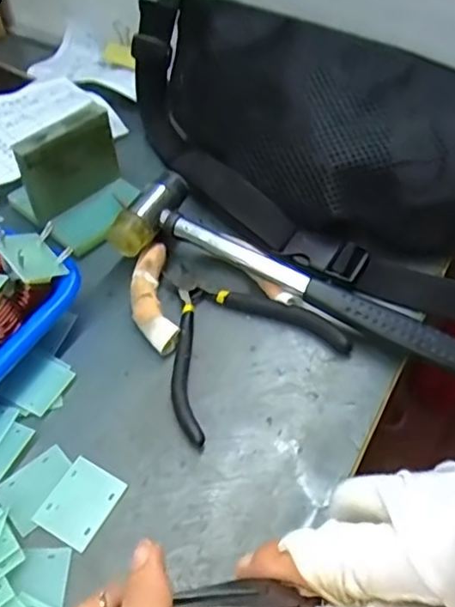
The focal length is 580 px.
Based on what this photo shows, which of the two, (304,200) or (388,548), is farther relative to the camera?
(304,200)

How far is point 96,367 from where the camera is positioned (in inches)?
12.86

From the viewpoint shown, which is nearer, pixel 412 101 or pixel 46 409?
pixel 46 409

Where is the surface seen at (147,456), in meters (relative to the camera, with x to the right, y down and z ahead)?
(-0.040, 0.076, 0.292)

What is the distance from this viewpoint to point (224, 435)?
299mm

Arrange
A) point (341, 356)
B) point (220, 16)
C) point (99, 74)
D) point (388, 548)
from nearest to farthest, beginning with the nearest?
point (388, 548), point (341, 356), point (220, 16), point (99, 74)

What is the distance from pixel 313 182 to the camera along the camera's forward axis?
0.36 metres

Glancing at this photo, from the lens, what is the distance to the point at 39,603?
248 millimetres

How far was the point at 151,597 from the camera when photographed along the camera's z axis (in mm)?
176

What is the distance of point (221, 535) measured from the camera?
268 millimetres

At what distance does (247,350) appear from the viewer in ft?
1.09

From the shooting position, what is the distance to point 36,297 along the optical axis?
0.32 metres

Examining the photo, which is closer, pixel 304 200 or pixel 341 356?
pixel 341 356

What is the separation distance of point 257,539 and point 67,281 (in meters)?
0.17

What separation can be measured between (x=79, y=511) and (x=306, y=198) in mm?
220

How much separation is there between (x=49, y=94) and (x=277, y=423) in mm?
343

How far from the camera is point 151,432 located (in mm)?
301

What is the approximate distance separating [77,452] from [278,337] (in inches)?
4.94

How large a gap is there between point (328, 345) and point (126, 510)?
0.14 meters

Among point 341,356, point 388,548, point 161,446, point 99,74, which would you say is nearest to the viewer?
point 388,548

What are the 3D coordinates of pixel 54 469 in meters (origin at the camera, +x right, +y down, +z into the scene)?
(-0.083, 0.080, 0.286)

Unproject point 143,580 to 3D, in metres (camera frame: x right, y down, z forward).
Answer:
(-0.025, 0.084, 0.180)

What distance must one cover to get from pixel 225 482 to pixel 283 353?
0.08 meters
